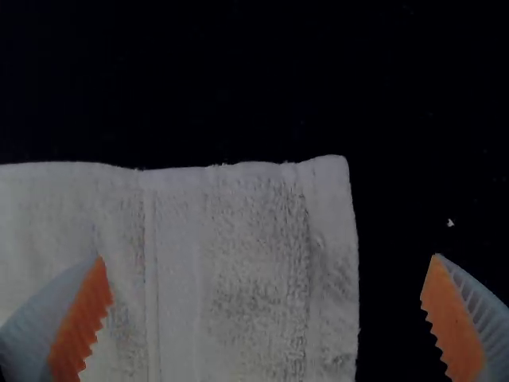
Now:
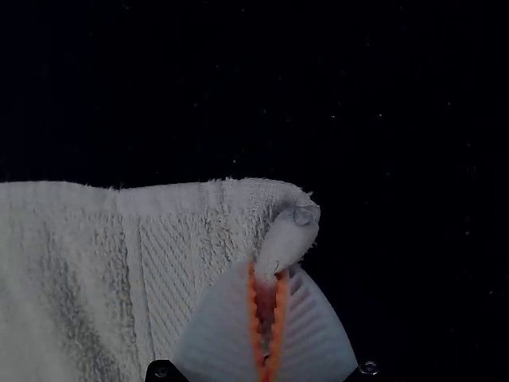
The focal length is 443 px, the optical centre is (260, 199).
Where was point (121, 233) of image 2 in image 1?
[141, 202]
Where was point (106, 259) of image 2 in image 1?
[127, 222]
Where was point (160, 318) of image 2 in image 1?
[165, 267]
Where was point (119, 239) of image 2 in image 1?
[139, 207]
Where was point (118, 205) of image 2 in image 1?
[140, 181]
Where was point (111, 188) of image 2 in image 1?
[136, 169]
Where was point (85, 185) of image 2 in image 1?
[115, 165]
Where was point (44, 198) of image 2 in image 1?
[80, 174]
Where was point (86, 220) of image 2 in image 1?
[114, 192]
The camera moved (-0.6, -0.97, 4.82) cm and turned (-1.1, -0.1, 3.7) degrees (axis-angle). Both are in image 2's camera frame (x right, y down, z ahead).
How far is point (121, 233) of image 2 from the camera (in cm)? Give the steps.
Match in image 1: (141, 202)
Lens distortion: too large to triangulate
Depth ≈ 13.2 cm
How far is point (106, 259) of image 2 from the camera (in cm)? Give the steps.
Match in image 1: (127, 222)
Lens distortion: too large to triangulate
Depth ≈ 13.4 cm
